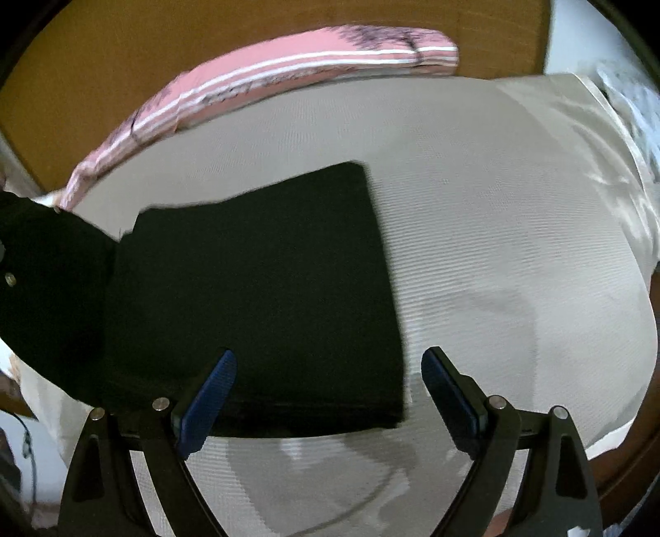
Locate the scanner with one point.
not in the image
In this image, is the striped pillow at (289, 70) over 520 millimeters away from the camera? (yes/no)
no
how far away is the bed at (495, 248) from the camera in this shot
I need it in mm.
183
